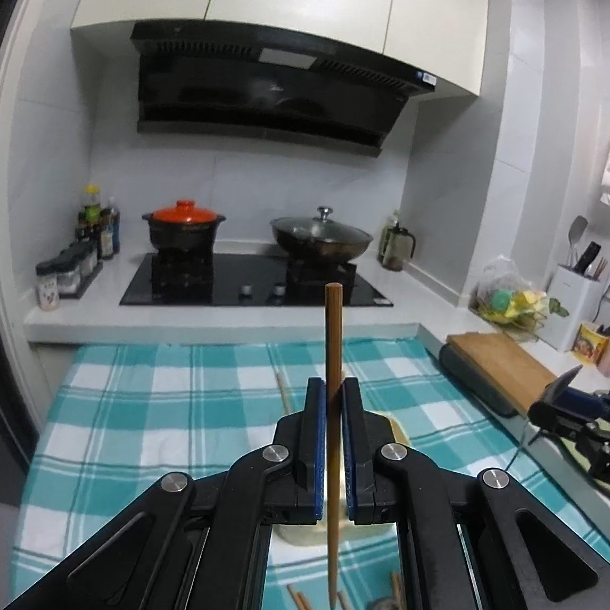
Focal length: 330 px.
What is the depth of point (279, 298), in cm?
86.9
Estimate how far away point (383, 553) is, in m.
0.331
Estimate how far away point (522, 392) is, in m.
0.579
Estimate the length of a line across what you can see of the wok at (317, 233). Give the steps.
True size ~ 30.0 cm
Opposite edges: (273, 230), (372, 238)
Size in pixels = sqrt((372 - 273)**2 + (238 - 230)**2) = 99 px
